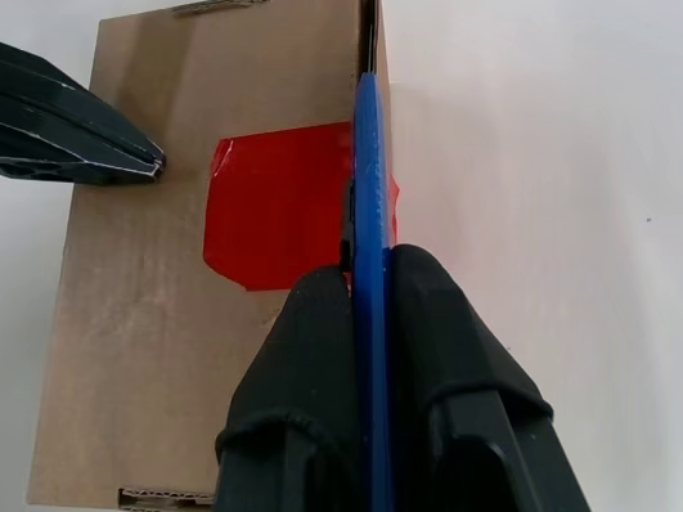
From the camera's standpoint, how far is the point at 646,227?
0.598 ft

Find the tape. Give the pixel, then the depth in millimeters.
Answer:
(277, 205), 126 millimeters

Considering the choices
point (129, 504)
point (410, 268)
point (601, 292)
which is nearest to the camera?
point (410, 268)

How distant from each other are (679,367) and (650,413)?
0.019 m

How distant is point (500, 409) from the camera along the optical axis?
5.8 centimetres

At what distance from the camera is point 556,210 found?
0.189m

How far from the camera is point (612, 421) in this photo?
0.556 feet

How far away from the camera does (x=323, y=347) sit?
0.066 m

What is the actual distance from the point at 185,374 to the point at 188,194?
46 mm

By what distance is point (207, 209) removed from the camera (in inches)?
5.10

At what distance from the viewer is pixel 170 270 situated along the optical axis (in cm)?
12.6

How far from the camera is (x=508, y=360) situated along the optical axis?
6.6 cm

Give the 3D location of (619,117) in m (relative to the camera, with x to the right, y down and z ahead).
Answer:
(0.108, -0.054, 0.193)

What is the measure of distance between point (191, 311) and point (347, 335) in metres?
0.064

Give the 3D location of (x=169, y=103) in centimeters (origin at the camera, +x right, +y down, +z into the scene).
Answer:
(-4.9, -4.3, 14.2)

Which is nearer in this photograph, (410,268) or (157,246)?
(410,268)

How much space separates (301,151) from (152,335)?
0.058 metres

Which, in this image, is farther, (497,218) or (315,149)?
(497,218)
